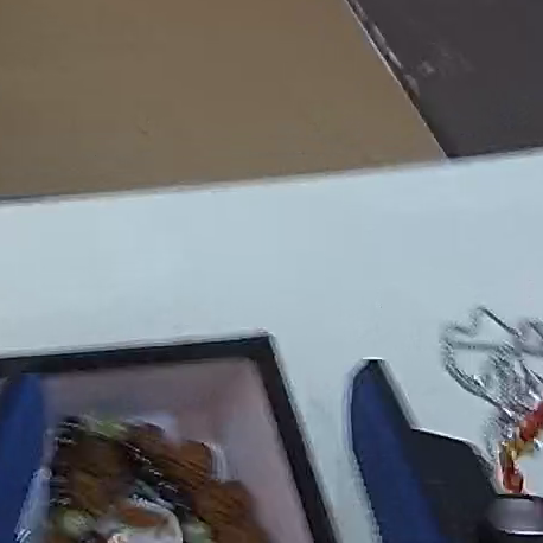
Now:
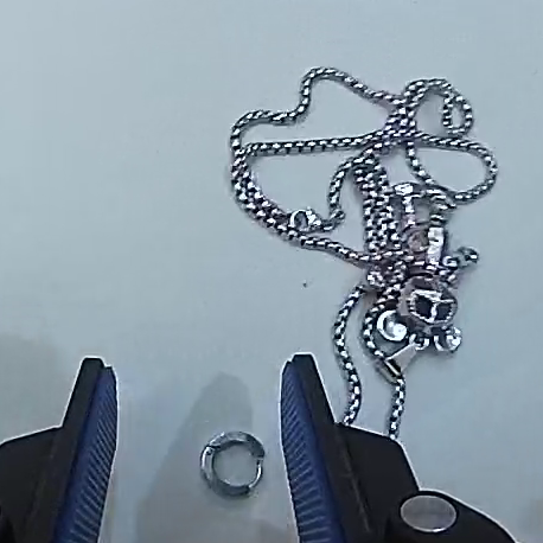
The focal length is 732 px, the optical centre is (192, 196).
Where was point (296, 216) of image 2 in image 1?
[468, 377]
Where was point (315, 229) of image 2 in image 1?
[476, 385]
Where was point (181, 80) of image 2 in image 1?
[422, 304]
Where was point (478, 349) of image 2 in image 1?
out of view
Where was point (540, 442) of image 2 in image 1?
out of view
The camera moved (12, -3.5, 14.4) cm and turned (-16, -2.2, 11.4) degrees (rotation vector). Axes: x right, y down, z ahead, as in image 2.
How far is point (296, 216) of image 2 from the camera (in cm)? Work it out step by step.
In image 1: (468, 377)
Lens distortion: too large to triangulate
Depth by eye ≈ 16.3 cm
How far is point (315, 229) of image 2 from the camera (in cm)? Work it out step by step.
In image 1: (476, 385)
Lens distortion: too large to triangulate
Depth by eye ≈ 16.3 cm
